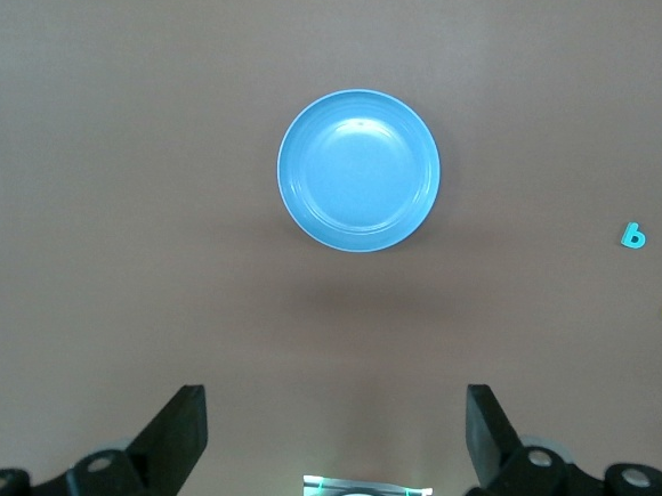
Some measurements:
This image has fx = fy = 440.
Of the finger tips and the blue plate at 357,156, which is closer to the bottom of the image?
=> the finger tips
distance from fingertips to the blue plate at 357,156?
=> 41.3 centimeters
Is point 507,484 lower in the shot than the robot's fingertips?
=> yes
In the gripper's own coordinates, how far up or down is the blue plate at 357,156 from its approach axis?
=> up: 11.5 centimeters
